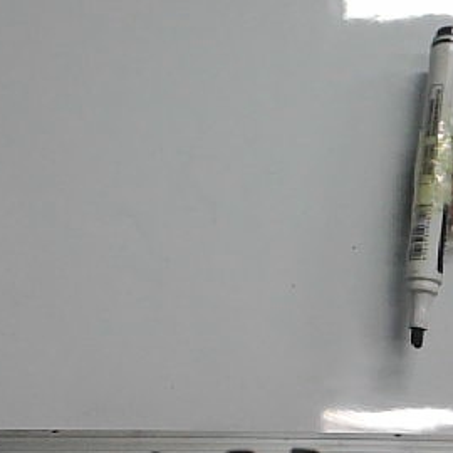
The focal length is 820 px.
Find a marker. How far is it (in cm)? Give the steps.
Location: (435, 156)
Endpoints: (417, 348), (448, 27)
Span in the image = √((448 - 417)² + (348 - 27)²) = 322 px
Physical span ≈ 13.3 cm
Depth = focal length × physical span / span in the image = 820 × 13.3 / 322 = 33.9 cm
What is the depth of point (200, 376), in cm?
33.4
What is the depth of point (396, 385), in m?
0.334
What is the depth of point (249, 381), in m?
0.334
